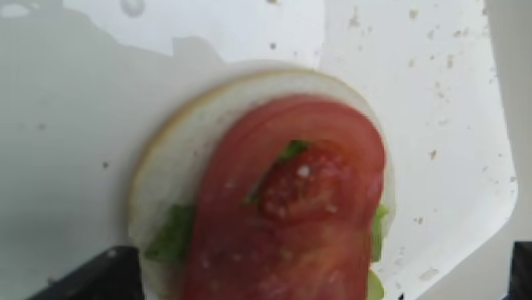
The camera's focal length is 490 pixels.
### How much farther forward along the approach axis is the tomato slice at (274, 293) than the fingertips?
23 millimetres

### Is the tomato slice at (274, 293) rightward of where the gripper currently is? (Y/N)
N

